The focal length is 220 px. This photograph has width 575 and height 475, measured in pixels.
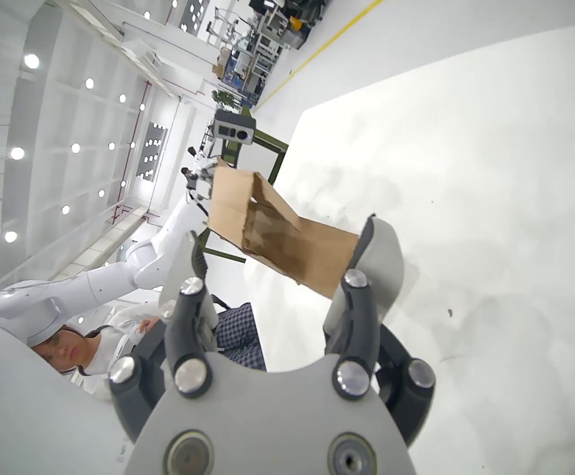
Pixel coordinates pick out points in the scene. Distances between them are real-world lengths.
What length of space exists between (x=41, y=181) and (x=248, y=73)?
4581 millimetres

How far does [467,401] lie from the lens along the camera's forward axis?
0.462 ft

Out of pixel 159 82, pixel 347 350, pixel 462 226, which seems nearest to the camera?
pixel 347 350

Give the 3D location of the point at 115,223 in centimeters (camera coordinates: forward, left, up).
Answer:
(576.4, 445.0, 5.1)

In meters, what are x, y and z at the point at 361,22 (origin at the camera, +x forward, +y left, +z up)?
(1.707, -0.730, 1.738)

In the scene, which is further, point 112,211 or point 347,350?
point 112,211

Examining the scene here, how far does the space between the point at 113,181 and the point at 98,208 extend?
32.94 inches

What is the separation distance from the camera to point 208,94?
5603 millimetres

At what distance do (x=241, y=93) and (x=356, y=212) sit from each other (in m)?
5.438

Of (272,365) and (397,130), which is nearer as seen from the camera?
(397,130)

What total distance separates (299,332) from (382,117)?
38.6 cm

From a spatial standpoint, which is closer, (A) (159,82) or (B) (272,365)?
(B) (272,365)

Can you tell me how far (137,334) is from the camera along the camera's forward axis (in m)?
0.787

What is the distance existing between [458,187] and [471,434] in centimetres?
20.3

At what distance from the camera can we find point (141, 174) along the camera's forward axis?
5.951 meters

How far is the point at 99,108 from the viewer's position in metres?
4.609

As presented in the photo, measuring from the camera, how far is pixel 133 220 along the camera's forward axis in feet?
19.331

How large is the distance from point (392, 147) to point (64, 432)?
0.644 metres

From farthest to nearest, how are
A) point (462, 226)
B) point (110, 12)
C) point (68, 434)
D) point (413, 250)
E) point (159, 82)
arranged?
point (159, 82), point (110, 12), point (68, 434), point (413, 250), point (462, 226)

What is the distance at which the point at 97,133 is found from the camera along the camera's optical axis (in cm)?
475.8

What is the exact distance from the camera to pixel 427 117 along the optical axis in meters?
0.246

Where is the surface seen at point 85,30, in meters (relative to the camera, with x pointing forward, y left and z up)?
(3.570, 3.581, 3.652)

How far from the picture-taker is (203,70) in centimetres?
451.3
